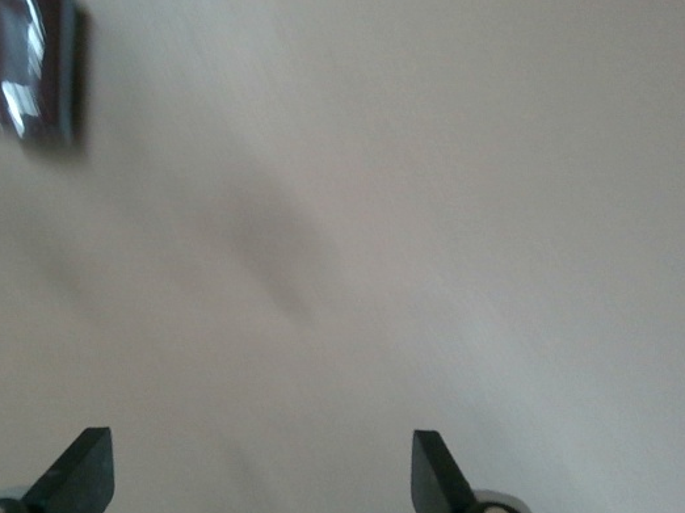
What's the approach distance from the fingertips to the brown capacitor at pixel 34,9? Give it in cm. 4.7 cm along the approach axis.
how much do we translate the arm in the plane at right angles to the fingers to target the brown capacitor at pixel 34,9
Give it in cm. 9.1 cm left and 15.9 cm up should do it.
